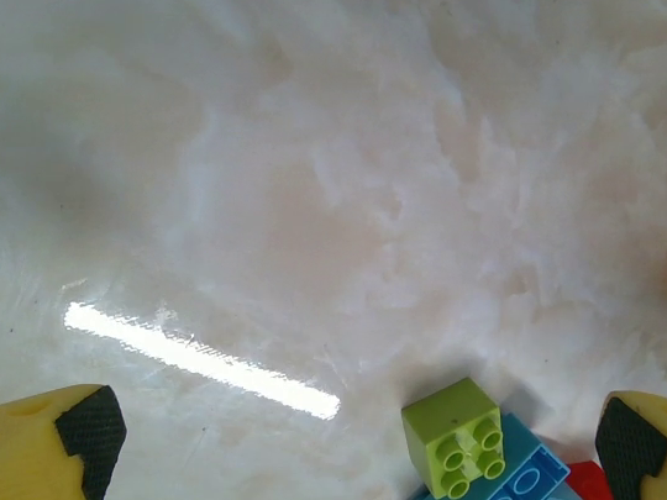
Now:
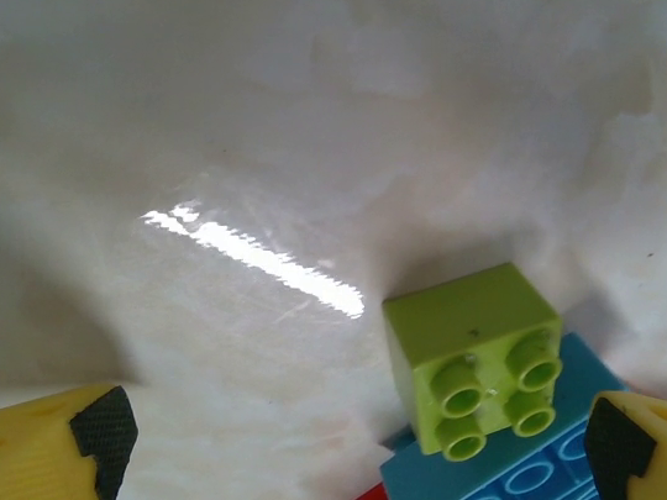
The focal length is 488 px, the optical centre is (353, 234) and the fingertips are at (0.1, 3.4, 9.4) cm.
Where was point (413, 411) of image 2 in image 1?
[426, 472]
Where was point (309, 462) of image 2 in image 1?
out of view
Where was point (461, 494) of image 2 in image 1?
out of view
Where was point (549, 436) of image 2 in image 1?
[504, 478]
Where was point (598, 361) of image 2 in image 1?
[526, 428]
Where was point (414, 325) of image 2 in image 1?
[421, 421]
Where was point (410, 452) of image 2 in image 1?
out of view
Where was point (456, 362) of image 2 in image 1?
[447, 439]
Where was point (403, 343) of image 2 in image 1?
[417, 432]
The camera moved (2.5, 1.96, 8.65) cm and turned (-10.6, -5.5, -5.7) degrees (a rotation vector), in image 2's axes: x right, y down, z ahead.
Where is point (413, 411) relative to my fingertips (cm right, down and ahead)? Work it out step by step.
Match in image 1: (426, 472)
Lens distortion: small
With the camera's turn undone = (426, 472) rotated by (10.6, 5.5, 5.7) degrees = (449, 379)
Parallax in x = 449 - 413 = 36 px
Pixels from centre = 449 - 353 = 96 px
Depth = (focal length * move right - pixels from centre * move ahead) / parallax = (488 * 2.5 - 96 * 8.65) / 36 = (1220 - 830.4) / 36 = 389.6 / 36 = 10.8 cm
Right of the camera = (x - centre x) * depth / focal length = (413 - 353) * 10.8 / 488 = 1.3 cm
Down from the camera = (y - centre y) * depth / focal length = (411 - 234) * 10.8 / 488 = 3.9 cm
From the fingertips = (right, down, depth) - fingertips = (1.3, 3.9, 10.8) - (0.1, 3.4, 9.4) = (1.2, 0.5, 1.4) cm
Between the fingers? maybe
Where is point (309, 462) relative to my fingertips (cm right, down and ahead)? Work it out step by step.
Match in image 1: out of view, so can't triangulate
Depth by eye ≈ 13.1 cm
Right of the camera = (x - centre x) * depth / focal length = (309 - 353) * 13.1 / 488 = -1.2 cm
Down from the camera = (y - centre y) * depth / focal length = (462 - 234) * 13.1 / 488 = 6.1 cm
From the fingertips = (right, down, depth) - fingertips = (-1.2, 6.1, 13.1) - (0.1, 3.4, 9.4) = (-1.3, 2.7, 3.7) cm
Between the fingers? no
